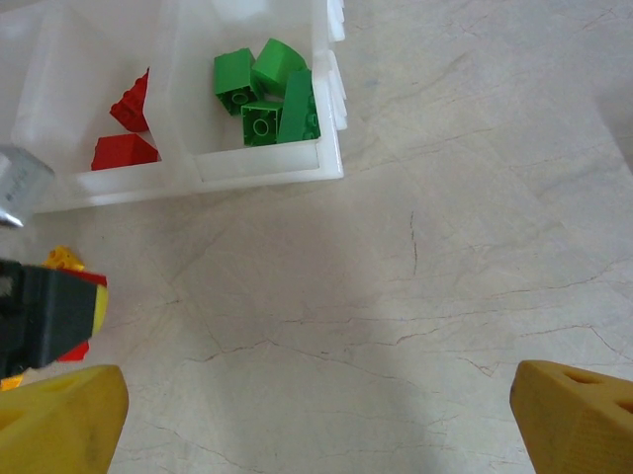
the green bricks lateral displacement from the fingertips: 0.040 m left
the green bricks vertical displacement from gripper boresight, wrist camera: 0.041 m up
